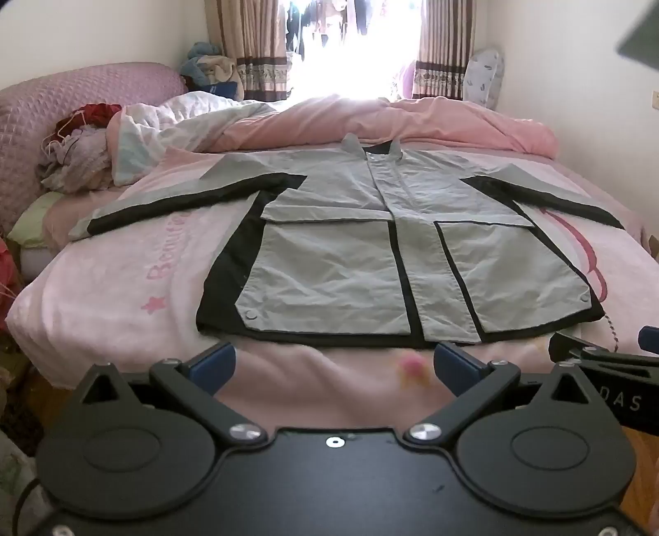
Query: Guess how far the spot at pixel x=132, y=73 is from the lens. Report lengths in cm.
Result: 130.3 centimeters.
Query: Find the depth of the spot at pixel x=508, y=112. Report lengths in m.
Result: 2.114 meters.
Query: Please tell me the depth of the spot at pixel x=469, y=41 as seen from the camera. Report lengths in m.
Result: 2.115 meters.
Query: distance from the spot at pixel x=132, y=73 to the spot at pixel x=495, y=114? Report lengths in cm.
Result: 206.3 centimeters.
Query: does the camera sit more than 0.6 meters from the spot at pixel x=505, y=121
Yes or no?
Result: Yes.
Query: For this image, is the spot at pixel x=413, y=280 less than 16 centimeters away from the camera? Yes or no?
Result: No.
